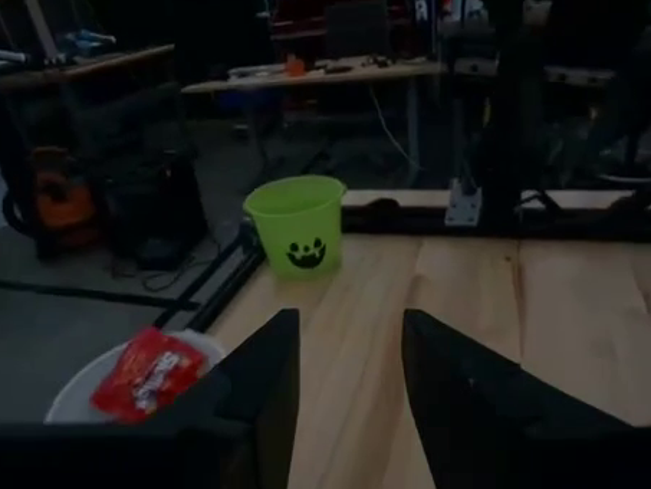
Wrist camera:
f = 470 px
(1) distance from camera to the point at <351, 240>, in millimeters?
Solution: 779 mm
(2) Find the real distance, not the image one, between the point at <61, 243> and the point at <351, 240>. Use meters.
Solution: 2.578 m
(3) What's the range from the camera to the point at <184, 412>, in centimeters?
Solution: 6.0 cm
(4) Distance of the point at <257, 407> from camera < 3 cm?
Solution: no
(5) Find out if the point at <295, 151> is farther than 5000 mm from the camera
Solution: no
